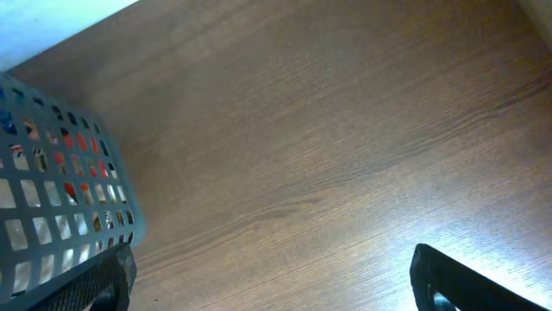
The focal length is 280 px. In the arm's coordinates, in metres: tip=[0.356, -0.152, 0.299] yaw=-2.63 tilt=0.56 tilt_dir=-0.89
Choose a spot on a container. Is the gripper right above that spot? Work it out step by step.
Container: at (52, 199)
Going straight down, the gripper lands at: (296, 206)
Offset right in the picture ~ -0.222 m
Offset up in the picture ~ 0.013 m
Picture right, in the arm's axes = (cos(yaw), sin(yaw)) = (cos(-2.63), sin(-2.63)) = (-0.872, -0.490)
Picture up, in the arm's axes = (-sin(yaw), cos(yaw)) = (0.490, -0.872)
Move = offset right * picture right + offset up * picture up = -0.222 * (-0.872, -0.490) + 0.013 * (0.490, -0.872) = (0.200, 0.097) m
Target = tip + move = (0.356, -0.152) + (0.200, 0.097) = (0.556, -0.055) m
Distance to move = sqrt(0.200**2 + 0.097**2) = 0.222 m
Lined up (within 0.02 m)? 0.222 >= 0.02, so no
